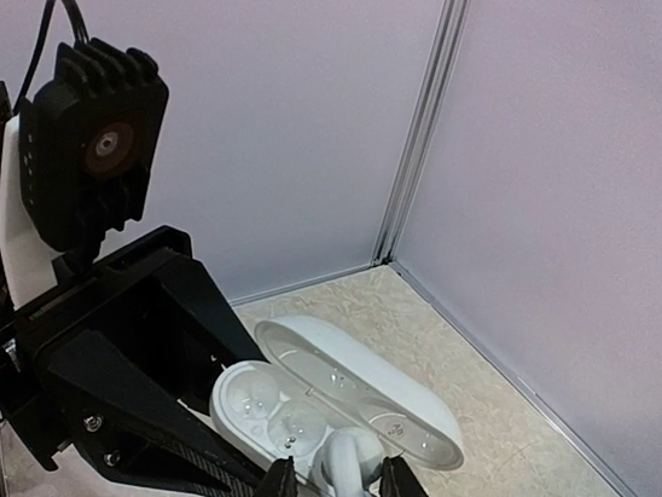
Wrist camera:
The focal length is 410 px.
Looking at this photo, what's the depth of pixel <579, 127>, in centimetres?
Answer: I'd estimate 47.4 cm.
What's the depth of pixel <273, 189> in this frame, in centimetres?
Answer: Roughly 61.3 cm from the viewpoint.
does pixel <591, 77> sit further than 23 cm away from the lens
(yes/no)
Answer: Yes
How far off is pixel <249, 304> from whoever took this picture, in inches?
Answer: Maybe 25.3 in.
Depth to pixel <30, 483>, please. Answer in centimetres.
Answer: Roughly 32.3 cm from the viewpoint.
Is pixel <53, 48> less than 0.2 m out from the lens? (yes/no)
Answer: No
